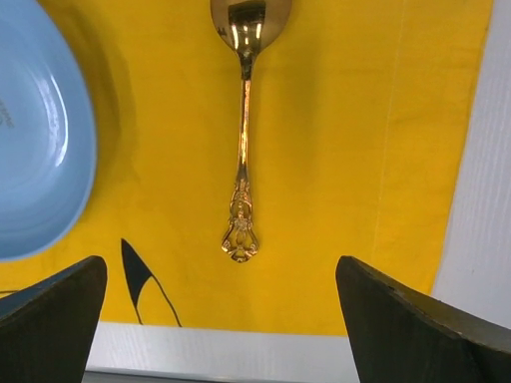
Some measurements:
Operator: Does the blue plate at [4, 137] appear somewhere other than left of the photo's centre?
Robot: no
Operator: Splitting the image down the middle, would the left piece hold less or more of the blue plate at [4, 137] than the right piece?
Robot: more
